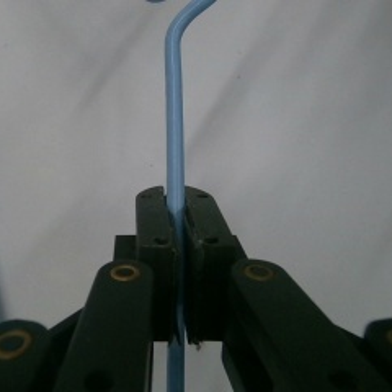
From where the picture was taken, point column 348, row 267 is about 13.6 cm away.
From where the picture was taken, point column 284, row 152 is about 14.3 cm away.
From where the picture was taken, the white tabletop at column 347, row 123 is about 14.9 cm away.
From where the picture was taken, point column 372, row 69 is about 15.5 cm away.
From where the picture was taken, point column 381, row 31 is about 16.0 cm away.
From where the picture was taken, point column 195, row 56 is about 14.9 cm away.
